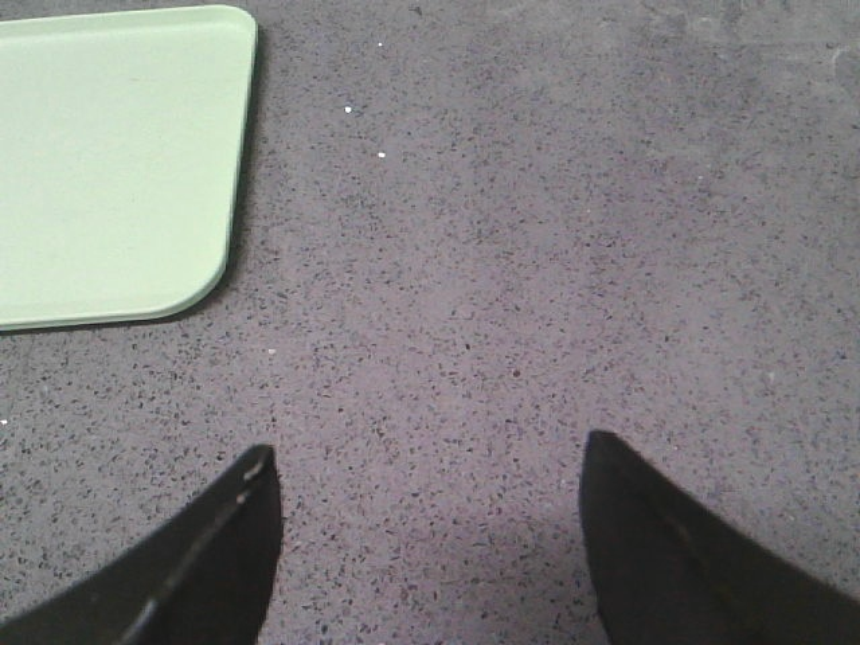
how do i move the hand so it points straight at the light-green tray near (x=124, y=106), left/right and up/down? left: 20.0 centimetres; up: 4.1 centimetres
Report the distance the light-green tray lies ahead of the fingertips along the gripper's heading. about 34.8 centimetres
